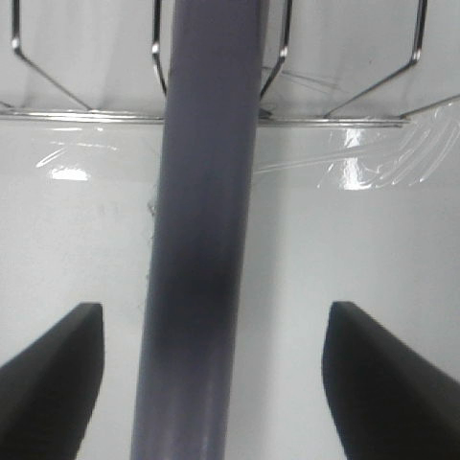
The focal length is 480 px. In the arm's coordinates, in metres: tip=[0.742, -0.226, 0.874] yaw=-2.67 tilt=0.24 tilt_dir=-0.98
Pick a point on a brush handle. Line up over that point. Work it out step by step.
Brush handle: at (200, 192)
Where the gripper would land: (215, 300)
Gap right in the image ≈ -0.005 m
Gap up in the image ≈ 0.034 m
Image right, in the arm's axes = (cos(yaw), sin(yaw)) = (cos(-2.67), sin(-2.67)) = (-0.891, -0.454)
Image up, in the arm's axes = (-sin(yaw), cos(yaw)) = (0.454, -0.891)
Move = gap right × image right + gap up × image up = -0.005 × (-0.891, -0.454) + 0.034 × (0.454, -0.891) = (0.020, -0.028) m
Target = tip + move = (0.742, -0.226) + (0.020, -0.028) = (0.762, -0.254) m
Length of the move = √(0.020² + (-0.028)²) = 0.034 m
Lined up before the move (within 0.02 m)? 0.034 ≥ 0.02, so no
